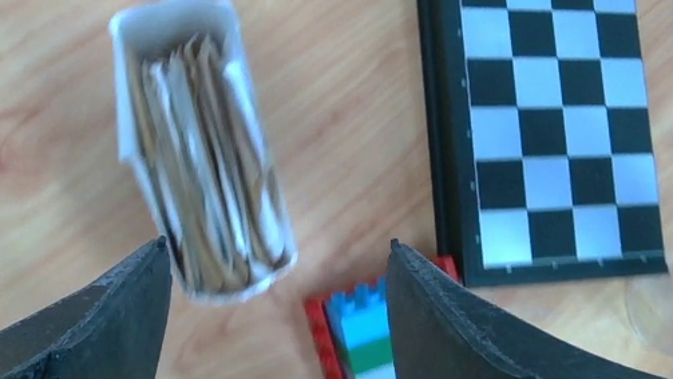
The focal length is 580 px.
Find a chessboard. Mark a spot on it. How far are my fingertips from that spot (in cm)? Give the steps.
Where the fingertips would meet: pixel (277, 253), depth ≈ 14.9 cm
Chessboard: pixel (534, 85), depth ≈ 40.6 cm
Ahead = object depth − fingertip depth = 40.6 − 14.9 = 25.7 cm
Right of the fingertips ≈ 17.8 cm
Down from the fingertips ≈ -8.8 cm
Distance = √(ahead² + right² + down²) = √(25.7² + 17.8² + (-8.8)²) = 32.5 cm
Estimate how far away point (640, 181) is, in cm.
41.3
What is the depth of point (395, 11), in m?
0.434
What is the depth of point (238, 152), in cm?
27.5
